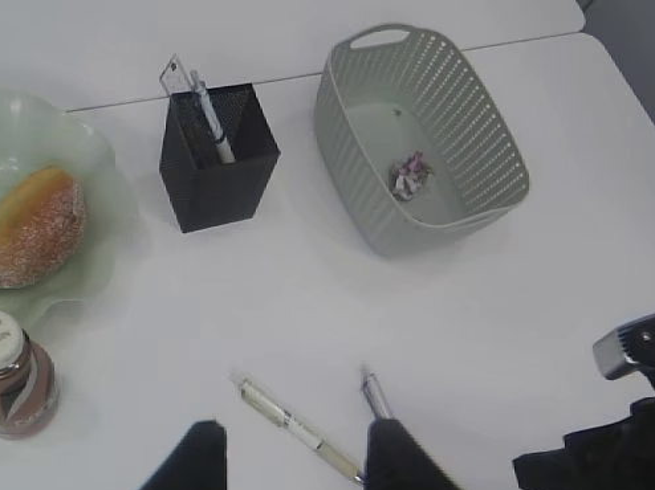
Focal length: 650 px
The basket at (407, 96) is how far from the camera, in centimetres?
Approximately 70.6 cm.

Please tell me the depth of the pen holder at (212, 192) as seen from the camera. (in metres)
It's 0.543 m away.

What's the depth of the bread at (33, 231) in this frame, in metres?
Looks like 0.499 m.

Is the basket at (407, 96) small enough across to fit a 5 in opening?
No.

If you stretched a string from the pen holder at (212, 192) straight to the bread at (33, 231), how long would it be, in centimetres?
Around 14.3 cm.

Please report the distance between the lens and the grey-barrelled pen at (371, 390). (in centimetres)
I'd estimate 57.7 cm.

